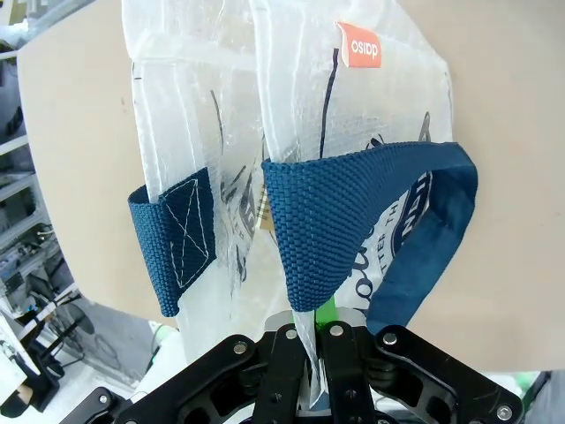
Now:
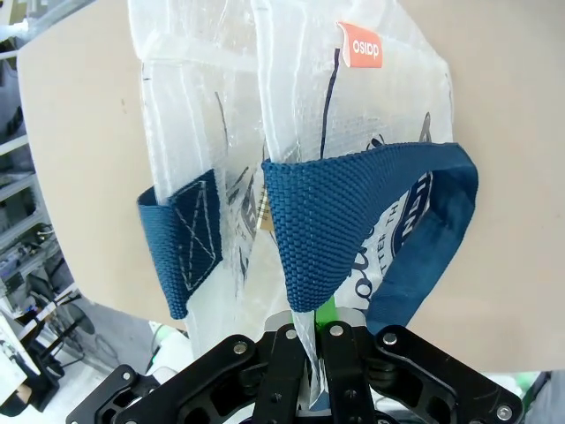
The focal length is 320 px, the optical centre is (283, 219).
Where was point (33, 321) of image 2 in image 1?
[33, 322]
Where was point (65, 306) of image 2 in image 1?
[65, 306]
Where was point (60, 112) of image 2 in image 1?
[59, 112]
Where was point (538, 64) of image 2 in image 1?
[537, 63]
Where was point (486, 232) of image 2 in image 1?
[486, 232]
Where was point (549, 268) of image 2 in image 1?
[549, 267]
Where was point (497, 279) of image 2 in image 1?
[497, 279]
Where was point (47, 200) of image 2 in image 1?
[46, 201]
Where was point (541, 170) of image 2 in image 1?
[541, 169]
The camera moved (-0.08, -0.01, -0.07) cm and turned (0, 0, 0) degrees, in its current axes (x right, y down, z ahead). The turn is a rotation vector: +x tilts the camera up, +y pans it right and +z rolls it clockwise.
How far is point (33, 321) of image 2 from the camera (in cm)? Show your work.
In image 1: (33, 322)
Lens distortion: too large to triangulate
Depth by eye ≈ 171.7 cm
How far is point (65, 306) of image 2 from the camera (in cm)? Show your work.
In image 1: (65, 306)
Lens distortion: too large to triangulate
Depth by eye ≈ 266.9 cm
